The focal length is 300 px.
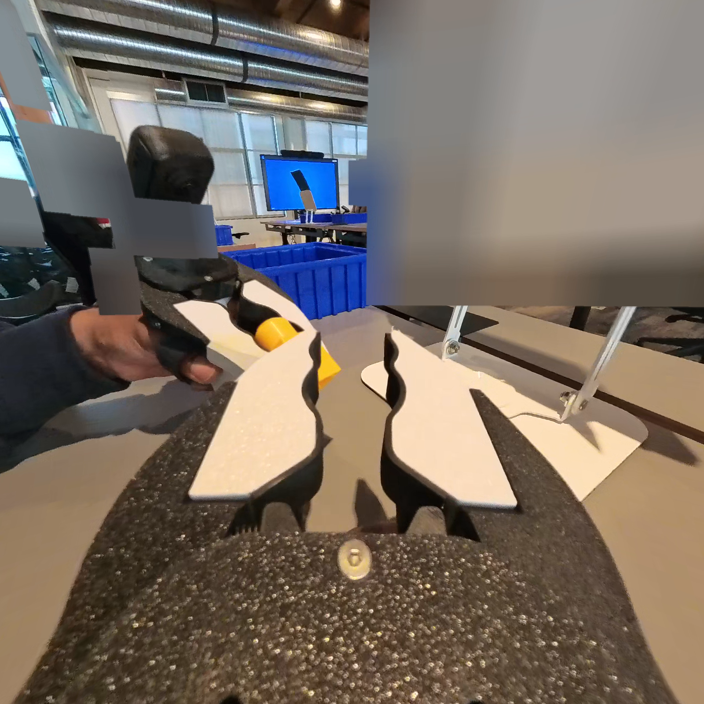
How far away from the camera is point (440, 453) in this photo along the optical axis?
0.073m

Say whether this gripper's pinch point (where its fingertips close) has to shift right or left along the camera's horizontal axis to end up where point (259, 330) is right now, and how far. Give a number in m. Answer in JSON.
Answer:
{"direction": "left", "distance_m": 0.064}

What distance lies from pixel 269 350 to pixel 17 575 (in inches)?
7.30

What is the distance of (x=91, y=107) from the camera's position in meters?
4.643

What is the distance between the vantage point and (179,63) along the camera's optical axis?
12.683ft

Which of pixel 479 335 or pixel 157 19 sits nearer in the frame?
pixel 479 335

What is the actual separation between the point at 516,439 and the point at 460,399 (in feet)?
0.059

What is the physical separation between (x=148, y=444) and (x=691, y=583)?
368 millimetres

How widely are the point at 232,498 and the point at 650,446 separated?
1.038ft

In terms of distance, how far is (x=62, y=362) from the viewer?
23.0 cm

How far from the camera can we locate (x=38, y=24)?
2.622m

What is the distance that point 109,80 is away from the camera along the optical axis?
4.727 meters

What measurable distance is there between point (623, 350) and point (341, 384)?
1.214ft

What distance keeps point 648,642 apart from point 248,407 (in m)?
0.204

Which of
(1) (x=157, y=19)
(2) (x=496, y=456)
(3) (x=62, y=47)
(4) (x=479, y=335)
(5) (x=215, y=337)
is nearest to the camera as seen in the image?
(2) (x=496, y=456)

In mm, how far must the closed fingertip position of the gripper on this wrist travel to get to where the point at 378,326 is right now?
344

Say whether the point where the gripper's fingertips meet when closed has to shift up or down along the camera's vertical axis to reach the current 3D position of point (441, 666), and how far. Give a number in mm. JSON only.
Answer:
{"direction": "down", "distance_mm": 50}

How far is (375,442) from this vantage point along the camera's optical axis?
0.820 feet

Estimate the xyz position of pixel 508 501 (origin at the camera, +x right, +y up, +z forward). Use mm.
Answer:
(34, -32, 64)

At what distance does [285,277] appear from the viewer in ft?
1.518

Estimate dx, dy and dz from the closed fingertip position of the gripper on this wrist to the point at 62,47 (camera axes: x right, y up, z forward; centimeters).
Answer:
(-336.2, 352.7, 328.5)

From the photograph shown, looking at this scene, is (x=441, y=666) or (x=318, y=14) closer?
(x=441, y=666)

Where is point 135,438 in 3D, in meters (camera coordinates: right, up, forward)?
(-0.194, -0.078, 0.264)

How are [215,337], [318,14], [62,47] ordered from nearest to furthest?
[215,337] → [62,47] → [318,14]

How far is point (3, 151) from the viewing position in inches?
157.27

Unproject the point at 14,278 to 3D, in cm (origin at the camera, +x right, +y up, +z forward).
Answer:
(-401.9, 87.9, 351.3)

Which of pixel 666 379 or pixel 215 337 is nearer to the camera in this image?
pixel 215 337
